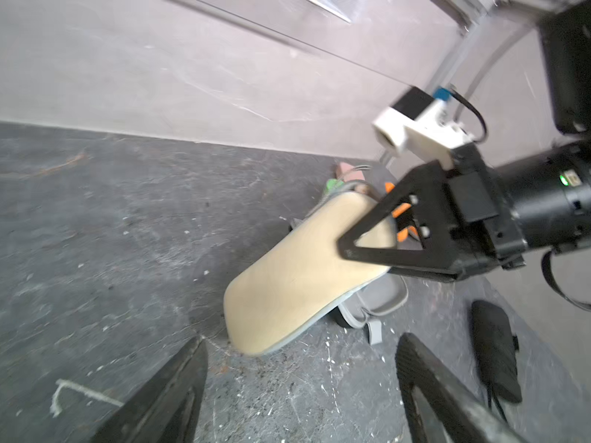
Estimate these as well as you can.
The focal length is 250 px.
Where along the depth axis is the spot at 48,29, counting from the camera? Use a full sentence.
In this image, the depth of the spot at 48,29 is roughly 34.6 centimetres.

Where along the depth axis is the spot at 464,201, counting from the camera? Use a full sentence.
In this image, the depth of the spot at 464,201 is roughly 13.4 centimetres.

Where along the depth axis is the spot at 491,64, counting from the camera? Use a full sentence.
In this image, the depth of the spot at 491,64 is roughly 59.2 centimetres.

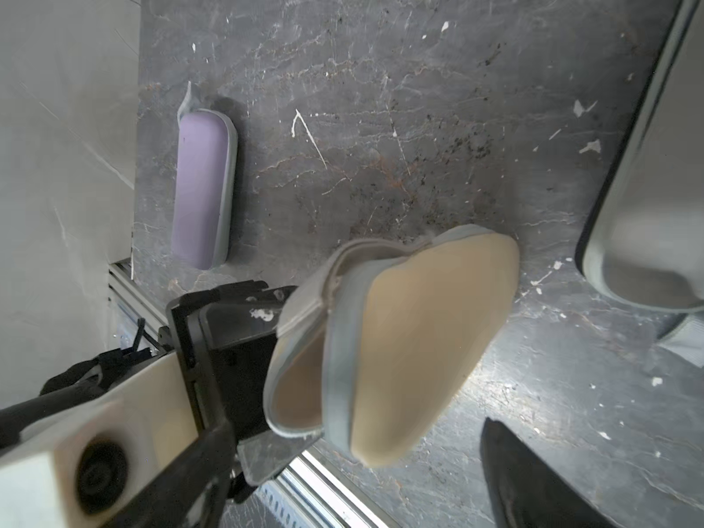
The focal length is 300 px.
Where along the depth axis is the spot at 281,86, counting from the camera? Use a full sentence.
In this image, the depth of the spot at 281,86 is roughly 31.5 centimetres.

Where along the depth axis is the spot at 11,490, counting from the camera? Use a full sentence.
In this image, the depth of the spot at 11,490 is roughly 7.9 centimetres.

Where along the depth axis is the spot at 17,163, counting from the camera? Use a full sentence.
In this image, the depth of the spot at 17,163 is roughly 46.7 centimetres.

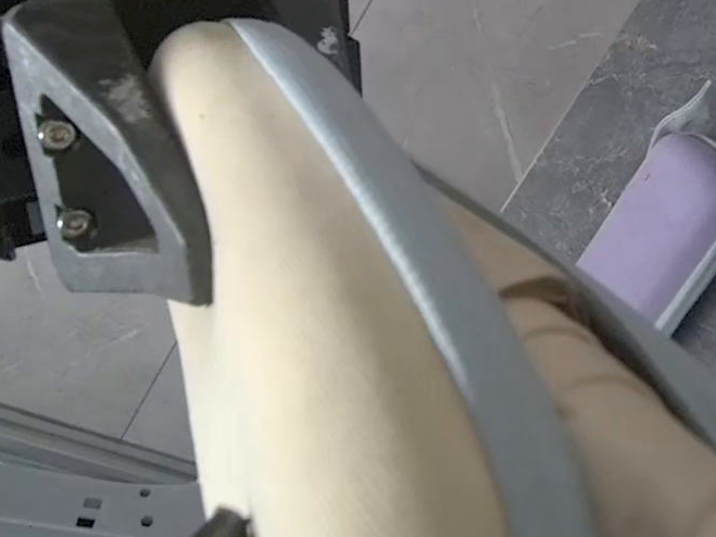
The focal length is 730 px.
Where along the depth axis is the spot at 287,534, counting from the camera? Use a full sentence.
In this image, the depth of the spot at 287,534 is roughly 8.1 centimetres.

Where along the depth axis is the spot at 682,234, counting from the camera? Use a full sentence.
In this image, the depth of the spot at 682,234 is roughly 35.1 centimetres.

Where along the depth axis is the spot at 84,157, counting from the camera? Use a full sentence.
In this image, the depth of the spot at 84,157 is roughly 17.4 centimetres.

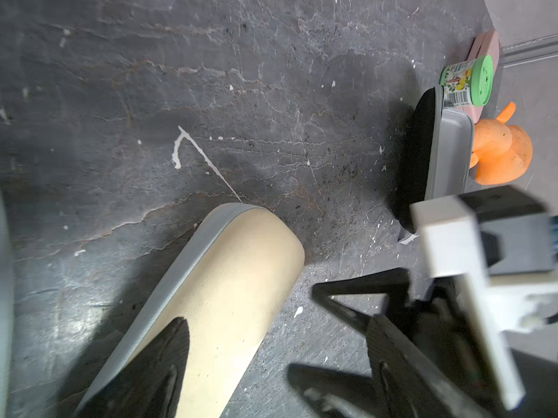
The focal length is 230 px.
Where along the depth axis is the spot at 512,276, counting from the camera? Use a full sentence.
In this image, the depth of the spot at 512,276 is roughly 10.3 centimetres.

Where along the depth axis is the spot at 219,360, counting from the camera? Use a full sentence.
In this image, the depth of the spot at 219,360 is roughly 13.4 centimetres.

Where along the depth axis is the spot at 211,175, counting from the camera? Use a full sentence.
In this image, the depth of the spot at 211,175 is roughly 16.6 centimetres.

